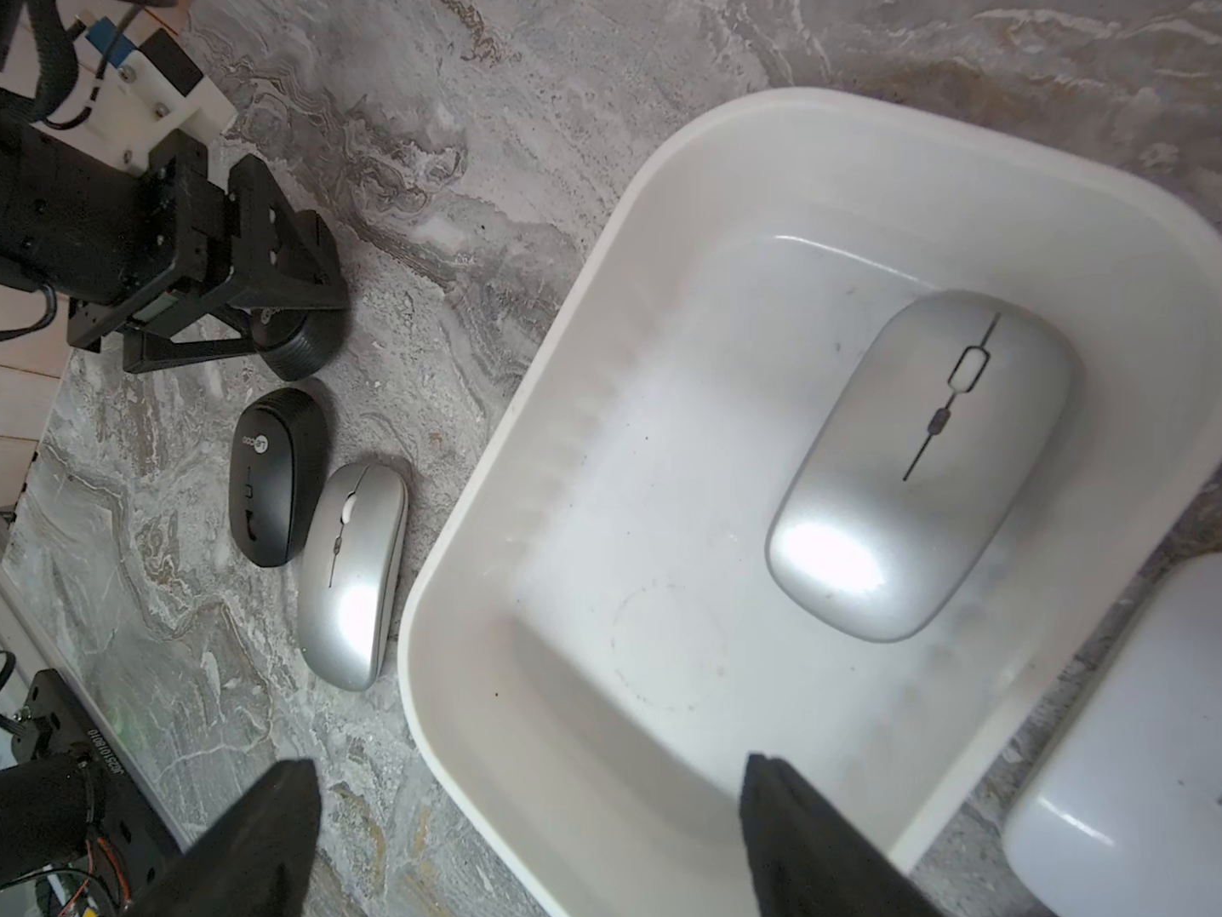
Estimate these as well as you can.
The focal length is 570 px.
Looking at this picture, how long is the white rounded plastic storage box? approximately 24.6 cm
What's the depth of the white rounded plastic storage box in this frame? approximately 24.5 cm
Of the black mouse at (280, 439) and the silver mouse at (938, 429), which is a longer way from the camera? the black mouse
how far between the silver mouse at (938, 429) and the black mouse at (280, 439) approximately 29.8 cm
